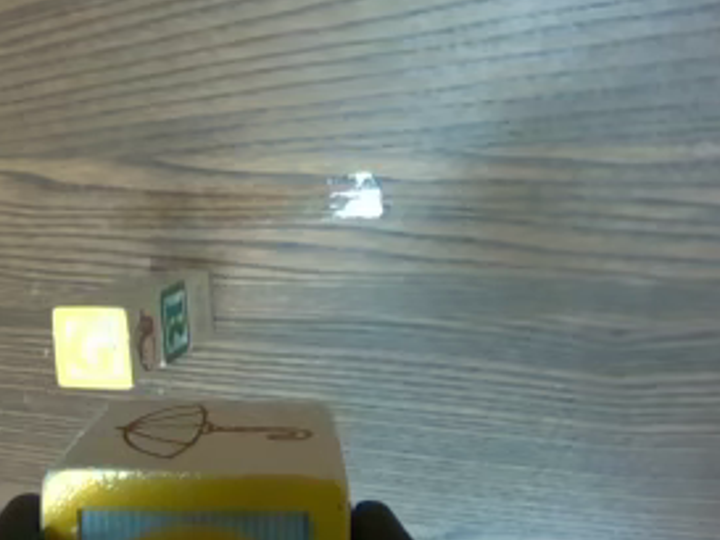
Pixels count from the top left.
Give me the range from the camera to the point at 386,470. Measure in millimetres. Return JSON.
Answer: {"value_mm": 384}
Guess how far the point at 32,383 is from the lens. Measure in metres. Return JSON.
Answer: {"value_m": 0.405}
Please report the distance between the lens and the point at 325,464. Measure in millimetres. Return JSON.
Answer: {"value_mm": 87}
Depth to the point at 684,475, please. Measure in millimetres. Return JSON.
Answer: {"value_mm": 365}
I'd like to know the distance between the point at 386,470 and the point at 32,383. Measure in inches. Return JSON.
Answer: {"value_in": 6.9}
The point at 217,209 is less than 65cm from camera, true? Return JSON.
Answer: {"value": true}
